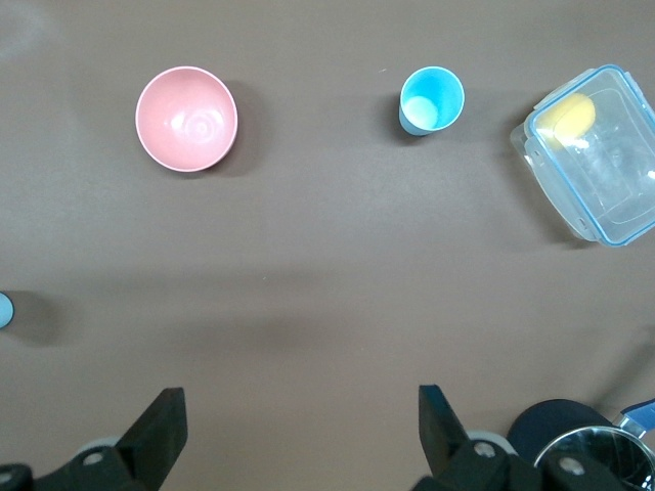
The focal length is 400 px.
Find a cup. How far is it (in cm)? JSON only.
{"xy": [433, 91], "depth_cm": 53.2}
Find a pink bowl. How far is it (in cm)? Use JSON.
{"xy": [185, 106], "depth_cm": 54.9}
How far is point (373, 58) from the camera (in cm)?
55.1
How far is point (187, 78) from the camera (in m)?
0.53
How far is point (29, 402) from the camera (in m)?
0.60
